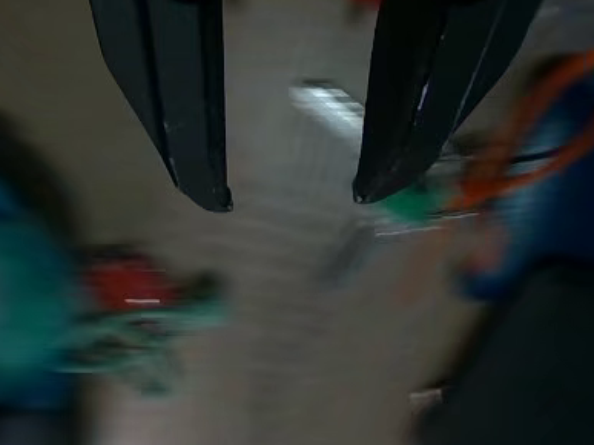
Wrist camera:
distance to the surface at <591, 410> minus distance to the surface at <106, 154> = 42 mm
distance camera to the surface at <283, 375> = 206 mm
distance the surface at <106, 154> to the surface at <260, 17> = 54 mm
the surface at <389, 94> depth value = 95 mm
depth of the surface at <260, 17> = 146 mm
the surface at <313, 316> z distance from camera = 193 mm
